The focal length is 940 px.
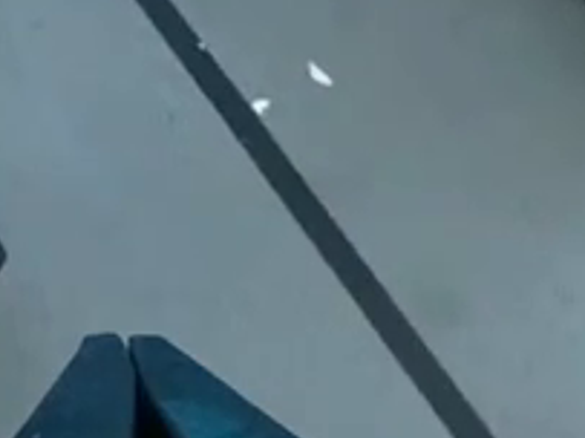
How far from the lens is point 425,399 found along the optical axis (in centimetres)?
173.2

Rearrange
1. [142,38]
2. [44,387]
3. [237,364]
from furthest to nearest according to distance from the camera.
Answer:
[142,38] > [237,364] > [44,387]

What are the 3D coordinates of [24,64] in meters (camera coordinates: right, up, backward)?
(-0.482, 0.282, -1.649)

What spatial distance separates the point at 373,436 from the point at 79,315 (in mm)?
532

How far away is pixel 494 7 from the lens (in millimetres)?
2329

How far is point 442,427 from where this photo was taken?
67.73 inches

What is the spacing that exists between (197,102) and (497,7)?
869 millimetres

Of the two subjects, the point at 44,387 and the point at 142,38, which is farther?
the point at 142,38

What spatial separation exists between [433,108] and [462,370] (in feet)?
1.88

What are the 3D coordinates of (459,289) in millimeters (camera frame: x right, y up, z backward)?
(294, -131, -1885)

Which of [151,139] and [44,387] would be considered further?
[151,139]

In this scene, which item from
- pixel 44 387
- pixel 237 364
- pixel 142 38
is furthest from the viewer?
pixel 142 38

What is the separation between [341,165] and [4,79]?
26.40 inches

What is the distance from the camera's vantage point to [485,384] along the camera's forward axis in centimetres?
180.8

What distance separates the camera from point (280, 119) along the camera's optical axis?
6.151ft

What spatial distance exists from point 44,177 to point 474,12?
115.5 centimetres

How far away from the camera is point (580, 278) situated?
2.04 meters

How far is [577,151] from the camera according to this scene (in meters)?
2.21

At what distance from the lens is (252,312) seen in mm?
1644

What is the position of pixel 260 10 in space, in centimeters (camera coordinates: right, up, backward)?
(-7.1, 43.2, -198.4)

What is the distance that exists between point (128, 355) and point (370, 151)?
1.86 metres

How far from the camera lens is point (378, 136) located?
6.463 ft

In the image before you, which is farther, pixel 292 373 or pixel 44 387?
pixel 292 373
